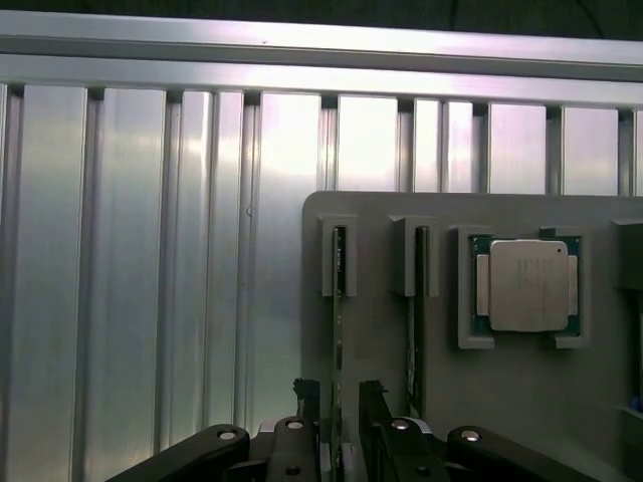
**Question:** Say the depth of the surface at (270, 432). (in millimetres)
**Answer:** About 108 millimetres.

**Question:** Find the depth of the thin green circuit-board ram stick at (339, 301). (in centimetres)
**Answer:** About 18.1 centimetres.

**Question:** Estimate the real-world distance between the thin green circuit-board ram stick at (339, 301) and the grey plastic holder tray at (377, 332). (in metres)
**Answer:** About 0.029 metres.

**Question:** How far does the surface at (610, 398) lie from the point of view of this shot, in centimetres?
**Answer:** About 19.8 centimetres.

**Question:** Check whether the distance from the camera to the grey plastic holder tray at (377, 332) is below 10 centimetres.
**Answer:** No.

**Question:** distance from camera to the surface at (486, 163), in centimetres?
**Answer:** About 20.7 centimetres.

